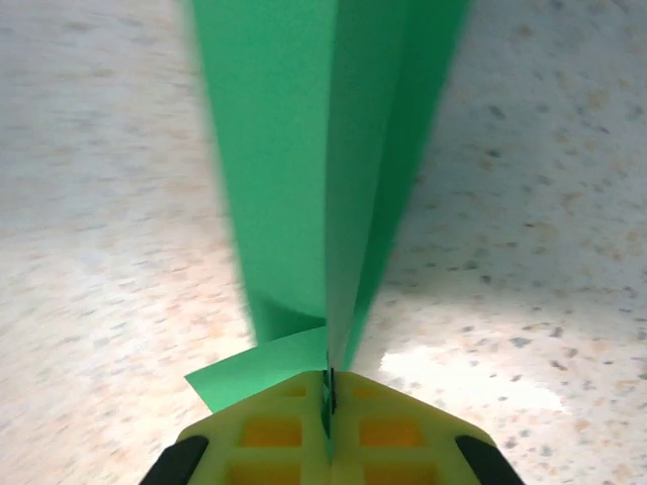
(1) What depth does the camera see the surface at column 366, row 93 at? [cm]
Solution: Approx. 11.1 cm
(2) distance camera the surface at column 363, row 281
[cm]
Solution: Approx. 12.5 cm
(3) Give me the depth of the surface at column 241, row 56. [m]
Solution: Approx. 0.123 m
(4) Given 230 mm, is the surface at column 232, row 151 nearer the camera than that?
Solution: Yes
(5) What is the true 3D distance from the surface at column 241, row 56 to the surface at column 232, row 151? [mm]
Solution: Approx. 29 mm
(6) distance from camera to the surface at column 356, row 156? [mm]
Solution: Approx. 116 mm
